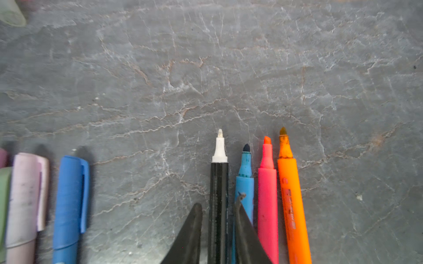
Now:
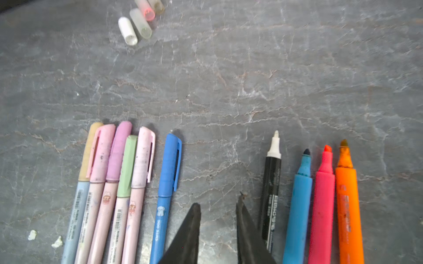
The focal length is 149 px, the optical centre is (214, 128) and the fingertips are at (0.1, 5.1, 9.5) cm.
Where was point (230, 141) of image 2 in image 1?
[158, 150]
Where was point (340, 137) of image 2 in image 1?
[279, 124]
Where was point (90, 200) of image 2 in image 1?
out of view
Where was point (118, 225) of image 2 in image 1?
out of view
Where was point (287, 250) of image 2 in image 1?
out of view
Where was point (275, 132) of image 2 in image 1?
[218, 131]
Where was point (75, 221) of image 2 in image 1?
out of view
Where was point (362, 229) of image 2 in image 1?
[307, 221]
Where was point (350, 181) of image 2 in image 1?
[291, 172]
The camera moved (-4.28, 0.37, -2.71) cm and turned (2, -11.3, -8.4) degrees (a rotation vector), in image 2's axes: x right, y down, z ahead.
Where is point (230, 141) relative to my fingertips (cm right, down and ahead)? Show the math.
In image 1: (158, 150)
Lens distortion: small
Corrected for the turn = (158, 150) rotated by (-2, 11.3, 8.4) degrees = (187, 148)
Parallax in x = 187 − 230 = -43 px
Pixels from centre = 187 − 214 = -27 px
Depth = (focal length × move right − pixels from centre × move ahead) / parallax = (149 × (-4.28) − (-27) × (-2.71)) / (-43) = (-637.72 − 73.17) / (-43) = -710.89 / (-43) = 16.5 cm
Right of the camera = (x − centre x) × depth / focal length = (230 − 214) × 16.5 / 149 = 1.8 cm
Down from the camera = (y − centre y) × depth / focal length = (141 − 128) × 16.5 / 149 = 1.4 cm
From the fingertips = (right, down, depth) − fingertips = (1.8, 1.4, 16.5) − (0.1, 5.1, 9.5) = (1.7, -3.7, 7.0) cm
Is that point where the fingertips would close? no
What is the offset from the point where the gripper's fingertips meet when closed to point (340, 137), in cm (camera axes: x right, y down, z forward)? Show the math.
In image 1: (279, 124)
Lens distortion: small
Corrected for the turn = (279, 124) rotated by (-2, 11.3, 8.4) degrees = (317, 142)
Parallax in x = 317 − 340 = -23 px
Pixels from centre = 317 − 214 = 103 px
Depth = (focal length × move right − pixels from centre × move ahead) / parallax = (149 × (-4.28) − 103 × (-2.71)) / (-23) = (-637.72 − (-279.13)) / (-23) = -358.59 / (-23) = 15.6 cm
Right of the camera = (x − centre x) × depth / focal length = (340 − 214) × 15.6 / 149 = 13.2 cm
Down from the camera = (y − centre y) × depth / focal length = (137 − 128) × 15.6 / 149 = 0.9 cm
From the fingertips = (right, down, depth) − fingertips = (13.2, 0.9, 15.6) − (0.1, 5.1, 9.5) = (13.1, -4.2, 6.1) cm
Is that point where the fingertips would close? no
